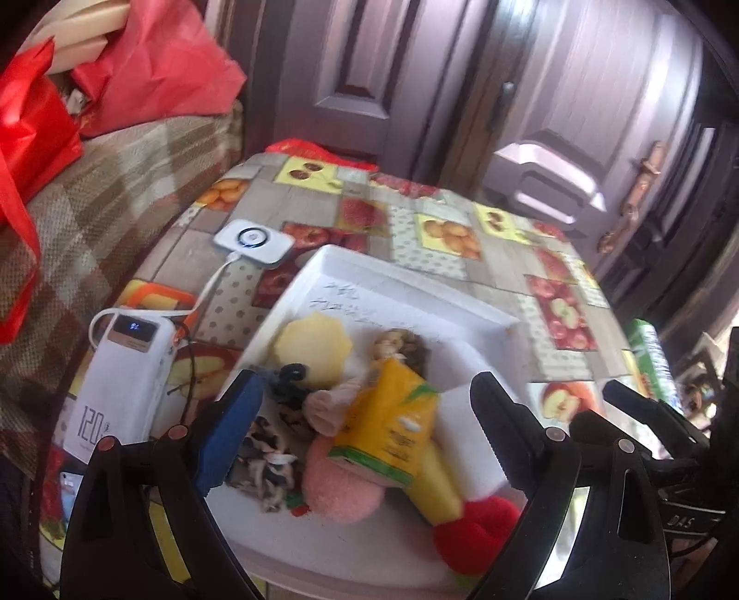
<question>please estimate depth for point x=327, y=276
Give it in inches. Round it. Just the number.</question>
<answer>13</answer>
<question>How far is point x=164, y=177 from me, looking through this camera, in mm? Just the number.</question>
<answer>357</answer>
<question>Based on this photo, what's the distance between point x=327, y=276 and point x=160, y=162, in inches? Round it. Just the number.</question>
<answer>14</answer>
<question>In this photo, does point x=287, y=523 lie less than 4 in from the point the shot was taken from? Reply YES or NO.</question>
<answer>NO</answer>
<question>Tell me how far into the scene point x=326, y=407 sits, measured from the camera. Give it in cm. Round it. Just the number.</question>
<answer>18</answer>
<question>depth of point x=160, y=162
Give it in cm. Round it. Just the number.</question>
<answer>33</answer>
